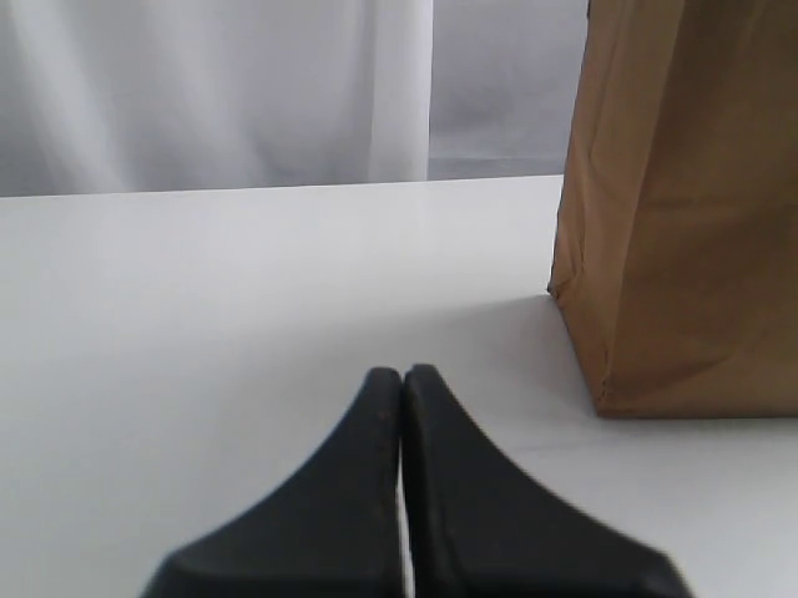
**can u tell if the bag at (680, 212) is left or right of gripper
Tell me briefly.**
Right for the bag at (680, 212).

**How much farther forward along the gripper's axis is the bag at (680, 212) than the fingertips (centimetres)? Tell me briefly.**
About 18.0 cm, forward only.

